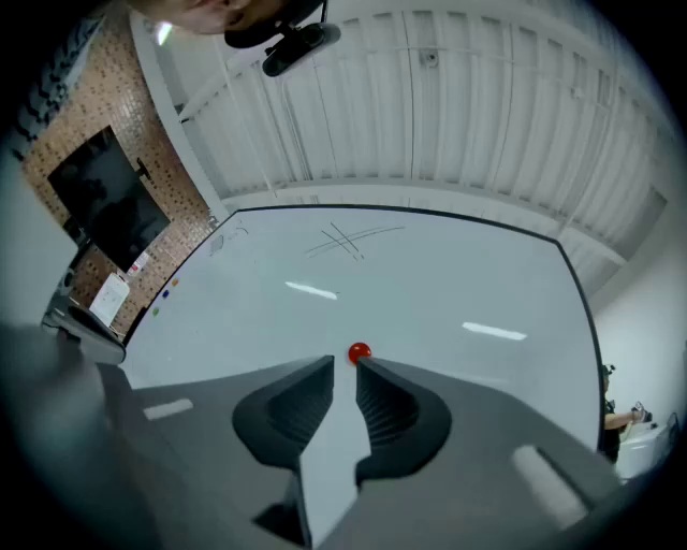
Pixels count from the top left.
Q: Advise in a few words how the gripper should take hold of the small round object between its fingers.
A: Pinch it gently by its sides
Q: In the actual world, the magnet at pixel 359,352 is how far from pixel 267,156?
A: 2.39m.
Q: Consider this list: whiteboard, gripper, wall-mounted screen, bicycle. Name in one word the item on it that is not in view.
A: Bicycle
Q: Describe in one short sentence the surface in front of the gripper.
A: It is a large whiteboard with a dark frame and a few pen marks.
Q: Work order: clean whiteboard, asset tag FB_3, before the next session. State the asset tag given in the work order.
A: FB_3
